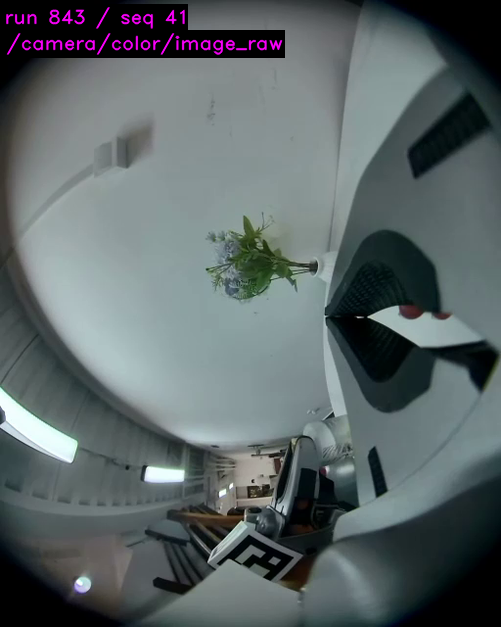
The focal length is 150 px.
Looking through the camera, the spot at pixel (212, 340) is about 22 inches away.
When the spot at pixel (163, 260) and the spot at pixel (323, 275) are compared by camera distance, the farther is the spot at pixel (163, 260).
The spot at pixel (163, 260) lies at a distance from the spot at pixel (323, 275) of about 16 inches.
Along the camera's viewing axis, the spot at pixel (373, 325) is 3 inches out.
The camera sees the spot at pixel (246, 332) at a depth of 21 inches.
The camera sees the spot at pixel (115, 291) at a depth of 16 inches.
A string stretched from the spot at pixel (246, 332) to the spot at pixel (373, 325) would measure 18 inches.
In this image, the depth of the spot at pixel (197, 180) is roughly 10 inches.
